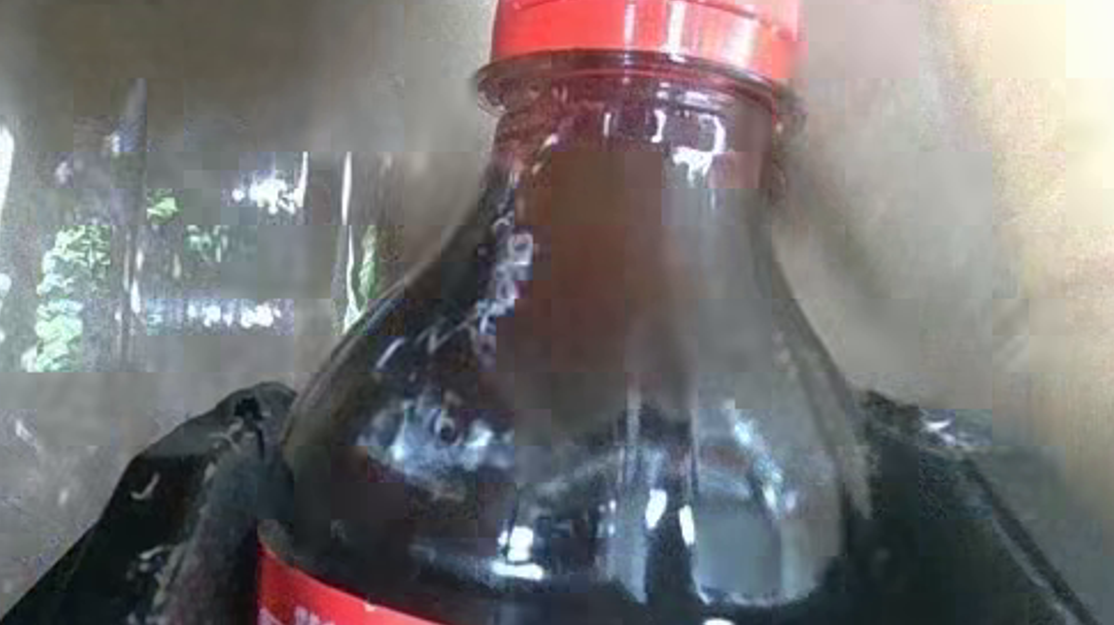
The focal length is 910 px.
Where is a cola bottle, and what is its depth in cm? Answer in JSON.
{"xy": [577, 571], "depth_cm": 6.1}
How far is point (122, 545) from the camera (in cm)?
7.0
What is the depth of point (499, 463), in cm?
6.5
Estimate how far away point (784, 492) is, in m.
0.068
